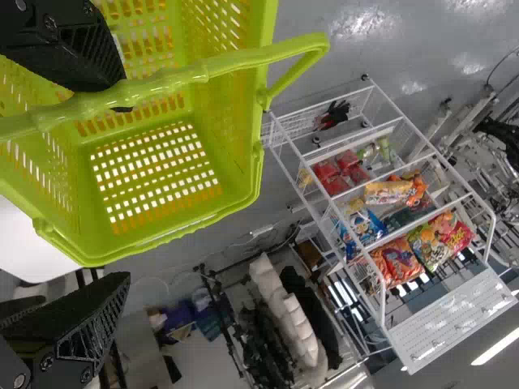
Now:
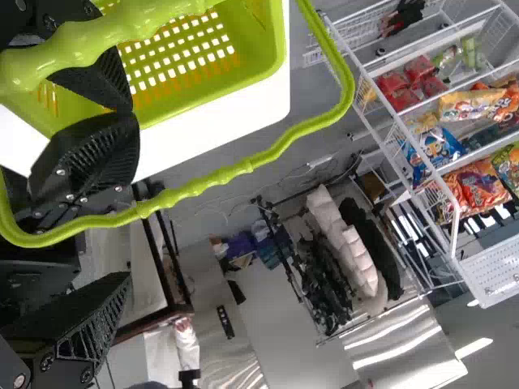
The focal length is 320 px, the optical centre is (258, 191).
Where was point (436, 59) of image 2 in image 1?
[360, 152]
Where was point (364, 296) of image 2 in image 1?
[305, 366]
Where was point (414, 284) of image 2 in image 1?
[352, 351]
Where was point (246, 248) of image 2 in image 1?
[186, 318]
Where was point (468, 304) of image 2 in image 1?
[401, 369]
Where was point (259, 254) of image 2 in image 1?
[199, 325]
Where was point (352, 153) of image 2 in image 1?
[291, 223]
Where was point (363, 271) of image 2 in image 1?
[304, 340]
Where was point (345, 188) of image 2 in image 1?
[285, 256]
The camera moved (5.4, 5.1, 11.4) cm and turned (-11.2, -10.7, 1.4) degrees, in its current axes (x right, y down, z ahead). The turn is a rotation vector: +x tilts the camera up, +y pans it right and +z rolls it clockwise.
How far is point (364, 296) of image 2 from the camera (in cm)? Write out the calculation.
Match in image 1: (305, 366)
Lens distortion: small
Without the rotation = (305, 366) rotated by (11.2, 10.7, -1.4) degrees = (365, 296)
Parallax in x = 365 − 364 = 1 px, too small to triangulate
Depth by eye ≈ 316.5 cm
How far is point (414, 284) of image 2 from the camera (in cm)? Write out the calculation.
Match in image 1: (352, 351)
Lens distortion: small
Without the rotation = (352, 351) rotated by (11.2, 10.7, -1.4) degrees = (415, 284)
Parallax in x = 415 − 414 = 1 px, too small to triangulate
Depth by eye ≈ 327.2 cm
